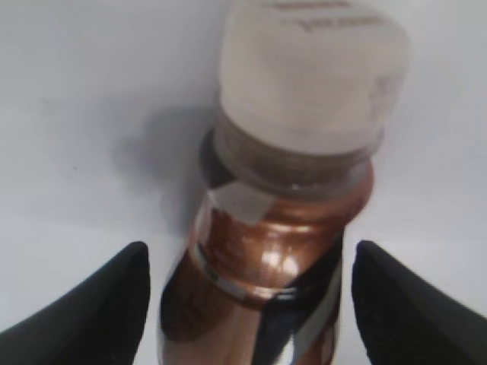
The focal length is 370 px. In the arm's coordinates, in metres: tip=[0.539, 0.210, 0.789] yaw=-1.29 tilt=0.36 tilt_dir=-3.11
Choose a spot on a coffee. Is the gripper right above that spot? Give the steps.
Coffee: at (267, 258)
Spot straight below the gripper: (255, 222)
Error right in the picture ≈ 0.004 m
Error up in the picture ≈ 0.037 m, ignoring height (the point only appears below the landing spot because of the viewpoint)
Picture right, in the arm's axes = (cos(yaw), sin(yaw)) = (cos(-1.29), sin(-1.29)) = (0.277, -0.961)
Picture up, in the arm's axes = (-sin(yaw), cos(yaw)) = (0.961, 0.277)
Move = error right × picture right + error up × picture up = 0.004 × (0.277, -0.961) + 0.037 × (0.961, 0.277) = (0.037, 0.006) m
Target = tip + move = (0.539, 0.210) + (0.037, 0.006) = (0.576, 0.216) m
Length of the move = √(0.037² + 0.006²) = 0.037 m
Lined up (within 0.02 m)? 0.037 ≥ 0.02, so no
